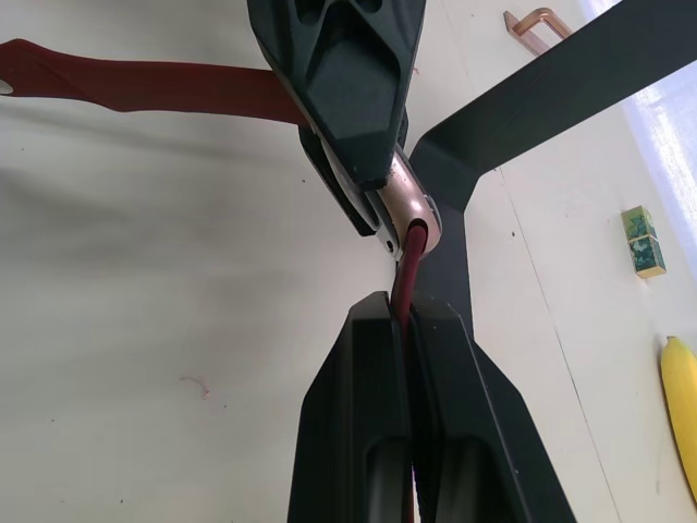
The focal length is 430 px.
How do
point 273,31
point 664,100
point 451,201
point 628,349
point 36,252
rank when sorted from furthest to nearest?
point 664,100 → point 628,349 → point 451,201 → point 36,252 → point 273,31

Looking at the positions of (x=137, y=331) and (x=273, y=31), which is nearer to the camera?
(x=273, y=31)

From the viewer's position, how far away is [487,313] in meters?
0.258

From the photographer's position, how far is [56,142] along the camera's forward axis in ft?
0.454

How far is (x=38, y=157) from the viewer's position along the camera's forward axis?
13.4cm

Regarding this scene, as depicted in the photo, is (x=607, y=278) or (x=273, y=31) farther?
(x=607, y=278)

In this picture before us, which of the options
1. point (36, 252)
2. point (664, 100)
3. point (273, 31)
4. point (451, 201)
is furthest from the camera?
point (664, 100)

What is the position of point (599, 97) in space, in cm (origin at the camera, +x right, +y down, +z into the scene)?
(10.7, -6.9, 17.9)

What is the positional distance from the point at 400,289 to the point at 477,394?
0.024 metres

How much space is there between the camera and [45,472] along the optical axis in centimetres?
11.3

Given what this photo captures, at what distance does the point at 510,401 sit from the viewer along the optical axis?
0.213 ft

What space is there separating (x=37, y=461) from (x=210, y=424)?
0.153 feet

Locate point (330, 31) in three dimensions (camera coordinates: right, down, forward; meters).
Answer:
(-0.003, -0.037, 0.069)

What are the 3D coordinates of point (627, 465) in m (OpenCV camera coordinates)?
(0.200, 0.145, 0.302)

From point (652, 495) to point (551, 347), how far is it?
0.143 m

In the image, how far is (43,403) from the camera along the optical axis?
117 mm

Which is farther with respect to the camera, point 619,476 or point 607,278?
point 607,278

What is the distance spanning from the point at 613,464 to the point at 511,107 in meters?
0.254

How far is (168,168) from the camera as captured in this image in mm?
160

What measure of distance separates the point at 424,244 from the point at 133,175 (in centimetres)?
11.6

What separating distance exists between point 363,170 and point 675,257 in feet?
2.055

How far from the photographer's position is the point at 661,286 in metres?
0.474

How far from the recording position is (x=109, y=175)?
0.146 meters
